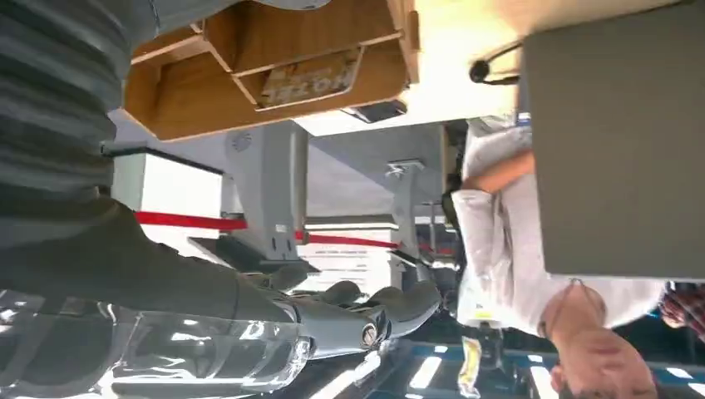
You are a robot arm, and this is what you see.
depth order pixel (160, 100) vs pixel (495, 357) - farther ... pixel (495, 357)
pixel (244, 98) range from camera (metres) ... 0.24
measured depth of pixel (401, 274) (metres) ... 5.75
est. distance pixel (401, 274) to pixel (254, 263) (metres) ... 4.73
straight-line distance pixel (244, 98) to pixel (469, 295) (metres) ... 1.89
pixel (469, 295) depth (from camera) (metres) ... 1.90
